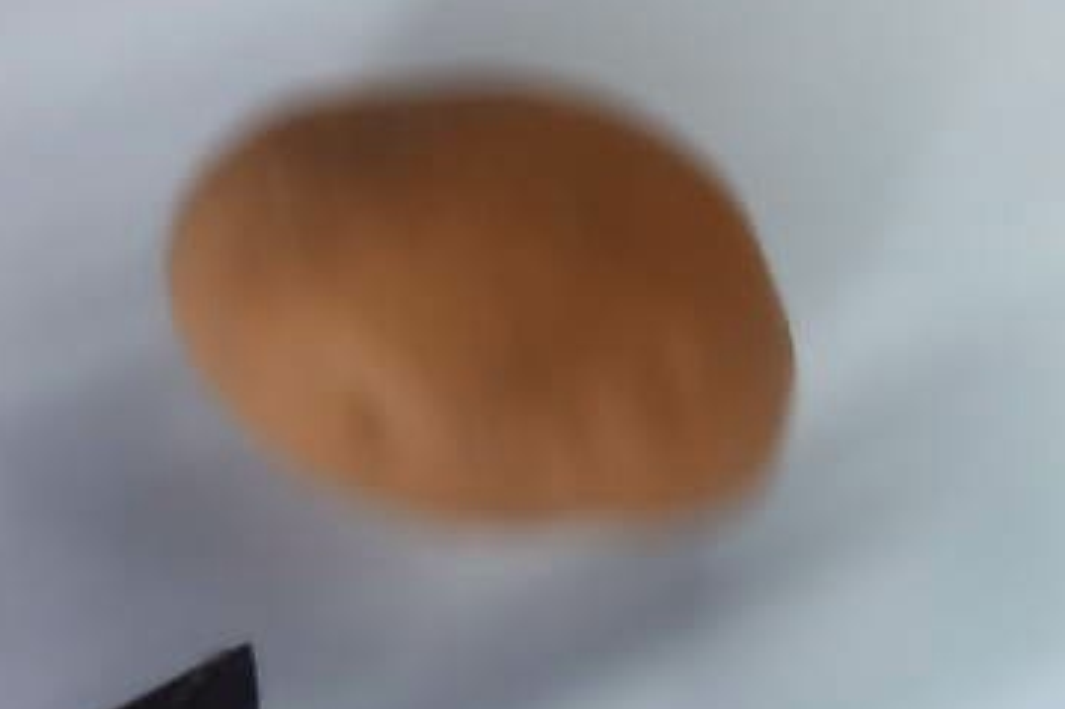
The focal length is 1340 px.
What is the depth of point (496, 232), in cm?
17.2
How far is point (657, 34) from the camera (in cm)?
24.3
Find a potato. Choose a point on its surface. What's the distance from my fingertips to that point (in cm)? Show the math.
Where the fingertips would meet: at (716, 689), depth ~ 13.3 cm
Potato: at (482, 301), depth ~ 16.8 cm
Forward = object depth - fingertip depth = 16.8 - 13.3 = 3.5 cm
Right of the fingertips ~ -2.9 cm
Down from the fingertips ~ -4.1 cm
Distance = sqrt(forward**2 + right**2 + down**2) = sqrt(3.5**2 + (-2.9)**2 + (-4.1)**2) = 6.1 cm
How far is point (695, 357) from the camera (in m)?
0.177
